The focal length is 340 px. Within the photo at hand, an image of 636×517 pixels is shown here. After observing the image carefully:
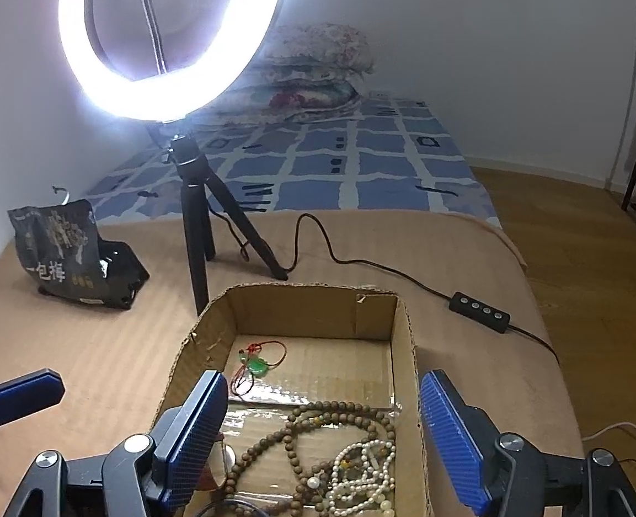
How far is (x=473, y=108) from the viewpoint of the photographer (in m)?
1.320

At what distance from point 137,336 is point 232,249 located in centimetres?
18.1

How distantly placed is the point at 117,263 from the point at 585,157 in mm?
1956

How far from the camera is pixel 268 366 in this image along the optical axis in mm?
293

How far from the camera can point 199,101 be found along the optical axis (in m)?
0.250

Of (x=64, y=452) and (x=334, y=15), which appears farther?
(x=334, y=15)

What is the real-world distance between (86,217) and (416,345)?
386 millimetres

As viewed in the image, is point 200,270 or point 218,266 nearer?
point 200,270

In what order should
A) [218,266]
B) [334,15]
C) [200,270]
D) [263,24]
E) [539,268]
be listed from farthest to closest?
[334,15] → [539,268] → [218,266] → [200,270] → [263,24]

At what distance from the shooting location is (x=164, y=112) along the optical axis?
26.5cm

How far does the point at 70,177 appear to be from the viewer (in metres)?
0.740

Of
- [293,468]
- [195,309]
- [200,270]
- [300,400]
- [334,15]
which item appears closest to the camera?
[293,468]

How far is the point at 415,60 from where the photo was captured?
4.039 feet

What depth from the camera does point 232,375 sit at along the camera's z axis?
0.947ft

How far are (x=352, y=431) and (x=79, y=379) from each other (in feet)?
0.983

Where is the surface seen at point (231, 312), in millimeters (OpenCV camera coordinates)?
(-82, 50, 314)

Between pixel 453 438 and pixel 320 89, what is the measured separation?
104.2cm

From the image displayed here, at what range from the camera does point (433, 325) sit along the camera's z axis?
0.331m

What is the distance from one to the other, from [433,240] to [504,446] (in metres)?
0.408

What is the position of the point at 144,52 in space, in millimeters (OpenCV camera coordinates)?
(-156, -190, 237)

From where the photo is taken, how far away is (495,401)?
25.3cm

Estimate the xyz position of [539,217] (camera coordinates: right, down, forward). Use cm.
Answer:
(86.0, -17.7, 112.0)

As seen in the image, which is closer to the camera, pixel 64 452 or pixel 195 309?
pixel 64 452
